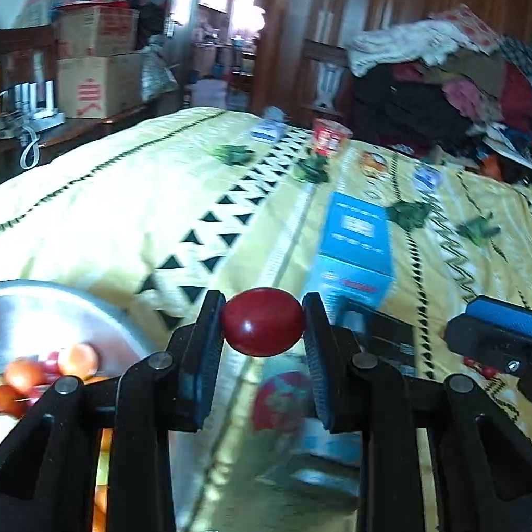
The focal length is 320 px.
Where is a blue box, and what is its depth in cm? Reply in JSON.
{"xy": [353, 264], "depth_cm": 29.6}
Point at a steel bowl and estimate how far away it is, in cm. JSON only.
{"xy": [0, 323], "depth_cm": 21.9}
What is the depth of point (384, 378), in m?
0.067
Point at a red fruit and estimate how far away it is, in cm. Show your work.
Pixel: (263, 320)
Edges: (262, 287), (262, 357)
Size in the image = 357 − 287 = 70 px
True size ≈ 2.3 cm
Distance = focal length × true size ÷ size in the image = 320 × 2.3 ÷ 70 = 10.5 cm
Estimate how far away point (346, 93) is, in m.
1.831
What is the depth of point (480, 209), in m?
0.929
